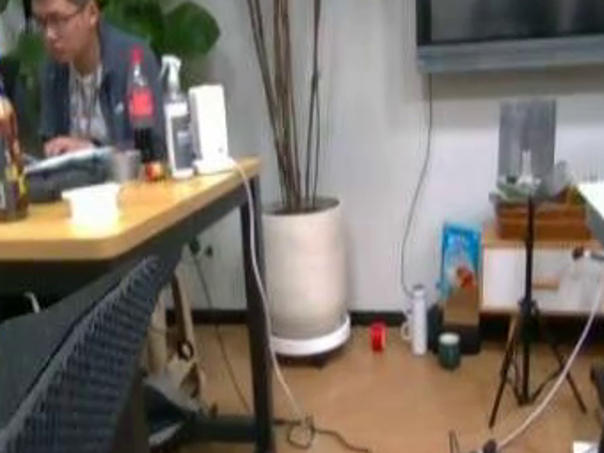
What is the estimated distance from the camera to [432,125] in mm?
2487

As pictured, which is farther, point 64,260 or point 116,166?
point 116,166

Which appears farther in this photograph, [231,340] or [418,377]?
[231,340]

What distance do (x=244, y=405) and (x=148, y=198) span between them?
108.7cm

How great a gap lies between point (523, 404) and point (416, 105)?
1.066 m

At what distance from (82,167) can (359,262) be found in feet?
4.920

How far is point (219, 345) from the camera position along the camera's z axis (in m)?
2.630

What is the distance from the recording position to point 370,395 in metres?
2.119

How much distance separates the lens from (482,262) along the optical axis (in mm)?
2213

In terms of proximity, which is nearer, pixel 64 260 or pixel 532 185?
pixel 64 260

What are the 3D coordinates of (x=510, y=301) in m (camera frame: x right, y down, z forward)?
(0.834, 0.221, 2.200)

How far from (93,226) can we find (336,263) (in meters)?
1.430

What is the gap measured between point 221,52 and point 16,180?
167.6cm

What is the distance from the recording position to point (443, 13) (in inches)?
90.88

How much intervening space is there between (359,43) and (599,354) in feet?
4.583

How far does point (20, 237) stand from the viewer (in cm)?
99.0

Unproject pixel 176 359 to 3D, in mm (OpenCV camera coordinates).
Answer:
(-460, 374, 2153)

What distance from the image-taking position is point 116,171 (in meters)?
1.446

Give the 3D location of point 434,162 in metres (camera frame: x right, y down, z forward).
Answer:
(0.593, -0.212, 2.504)

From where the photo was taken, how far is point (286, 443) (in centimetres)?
189.3

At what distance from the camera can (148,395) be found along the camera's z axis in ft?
5.574

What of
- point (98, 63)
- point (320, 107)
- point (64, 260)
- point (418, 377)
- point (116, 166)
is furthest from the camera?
point (320, 107)

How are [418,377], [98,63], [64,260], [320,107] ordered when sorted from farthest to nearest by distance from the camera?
[320,107] > [418,377] > [98,63] > [64,260]
